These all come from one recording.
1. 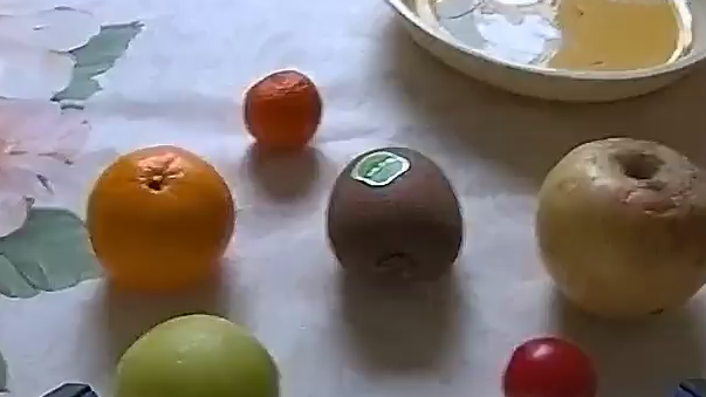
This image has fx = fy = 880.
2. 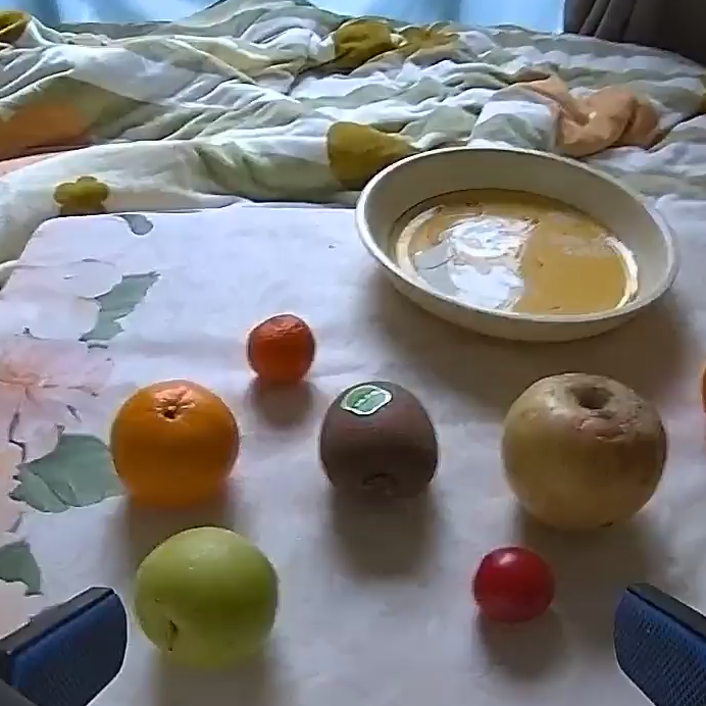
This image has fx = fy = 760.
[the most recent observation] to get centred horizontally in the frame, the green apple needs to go right.
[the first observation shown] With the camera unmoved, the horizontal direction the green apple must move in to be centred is right.
